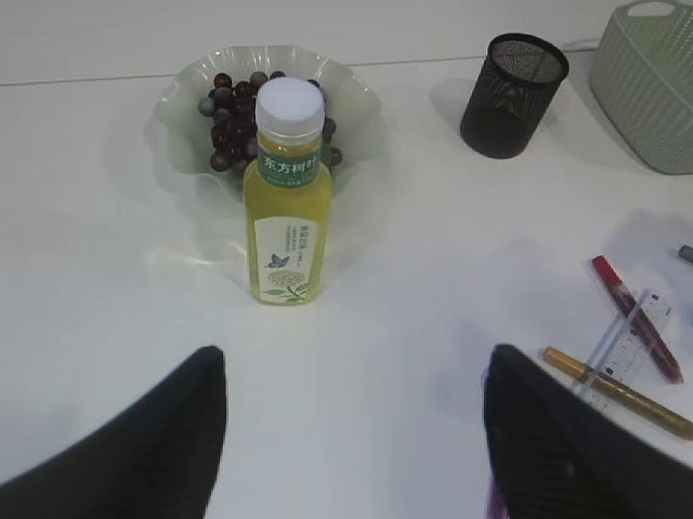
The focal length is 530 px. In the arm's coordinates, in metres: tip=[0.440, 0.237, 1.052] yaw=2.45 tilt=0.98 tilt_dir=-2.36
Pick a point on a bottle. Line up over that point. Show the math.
Bottle: at (287, 204)
Going straight down, the gripper lands: below the picture
Error right in the picture ≈ -0.021 m
Error up in the picture ≈ 0.177 m
Picture right, in the arm's axes = (cos(yaw), sin(yaw)) = (cos(2.45), sin(2.45)) = (-0.770, 0.638)
Picture up, in the arm's axes = (-sin(yaw), cos(yaw)) = (-0.638, -0.770)
Move = error right × picture right + error up × picture up = -0.021 × (-0.770, 0.638) + 0.177 × (-0.638, -0.770) = (-0.097, -0.150) m
New position = tip + move = (0.440, 0.237) + (-0.097, -0.150) = (0.343, 0.087) m
Distance to move = √((-0.097)² + (-0.150)²) = 0.179 m
Lined up to begin with (within 0.02 m)? 0.179 ≥ 0.02, so no
